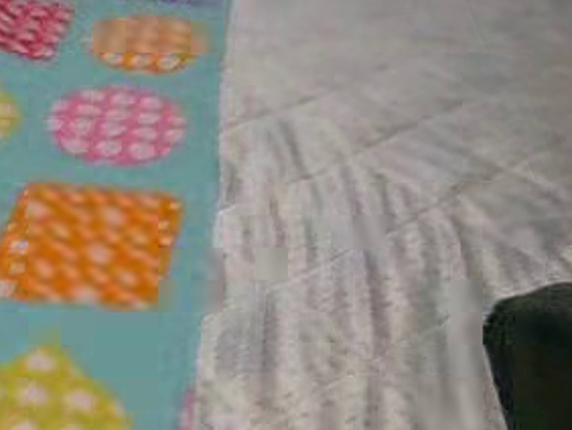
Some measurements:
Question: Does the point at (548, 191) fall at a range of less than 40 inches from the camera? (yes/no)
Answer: Yes

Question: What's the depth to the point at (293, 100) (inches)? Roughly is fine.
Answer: 29 inches

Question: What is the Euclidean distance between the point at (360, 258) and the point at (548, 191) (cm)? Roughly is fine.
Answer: 19 centimetres

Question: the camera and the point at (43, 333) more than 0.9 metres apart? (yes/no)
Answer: No

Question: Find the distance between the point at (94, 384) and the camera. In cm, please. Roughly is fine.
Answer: 47 centimetres

